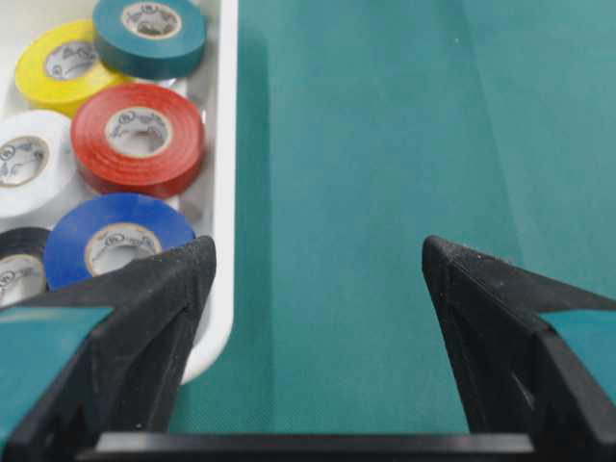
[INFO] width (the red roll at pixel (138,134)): 72 millimetres
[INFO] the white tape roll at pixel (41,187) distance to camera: 344 millimetres
